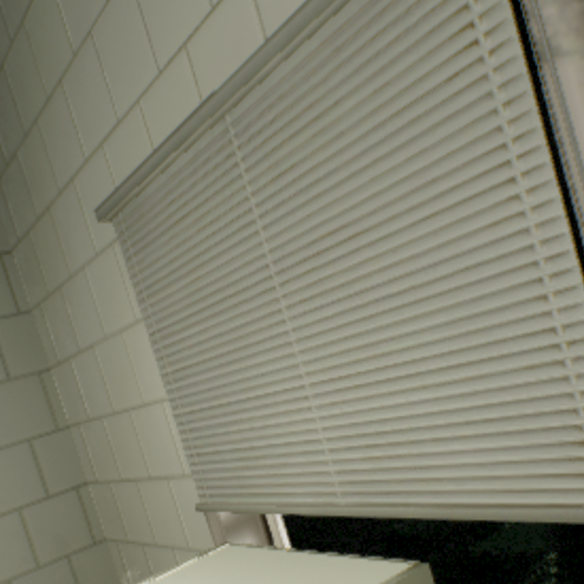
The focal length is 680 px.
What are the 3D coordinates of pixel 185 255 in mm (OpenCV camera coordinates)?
(-271, -78, 1718)

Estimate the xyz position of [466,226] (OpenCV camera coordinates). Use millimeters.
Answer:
(260, -88, 1114)

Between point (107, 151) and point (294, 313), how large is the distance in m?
0.88

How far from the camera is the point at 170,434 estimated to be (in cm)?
204

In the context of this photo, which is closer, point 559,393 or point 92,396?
point 559,393

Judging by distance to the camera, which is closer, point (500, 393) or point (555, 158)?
point (500, 393)

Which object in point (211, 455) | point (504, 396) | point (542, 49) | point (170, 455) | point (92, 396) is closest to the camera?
point (542, 49)

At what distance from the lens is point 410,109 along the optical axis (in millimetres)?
1160

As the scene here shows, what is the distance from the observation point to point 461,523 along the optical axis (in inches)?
55.6

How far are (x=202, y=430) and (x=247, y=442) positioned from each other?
201 millimetres

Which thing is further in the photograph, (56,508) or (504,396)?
(56,508)

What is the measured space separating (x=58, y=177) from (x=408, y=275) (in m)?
1.49

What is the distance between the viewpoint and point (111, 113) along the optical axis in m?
1.94

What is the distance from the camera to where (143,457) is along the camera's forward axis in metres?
2.23

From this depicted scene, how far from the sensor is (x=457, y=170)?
1.11 metres

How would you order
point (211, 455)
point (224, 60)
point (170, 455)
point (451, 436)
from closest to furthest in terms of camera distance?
point (451, 436) < point (224, 60) < point (211, 455) < point (170, 455)

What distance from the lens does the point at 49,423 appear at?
2.65m

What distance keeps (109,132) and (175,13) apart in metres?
0.44

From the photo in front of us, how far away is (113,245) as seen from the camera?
2.08 m

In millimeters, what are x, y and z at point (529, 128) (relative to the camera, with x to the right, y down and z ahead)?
(314, -207, 1020)

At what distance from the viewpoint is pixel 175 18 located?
1.65 m

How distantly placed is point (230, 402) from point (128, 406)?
69 centimetres

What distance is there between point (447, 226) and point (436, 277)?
8cm
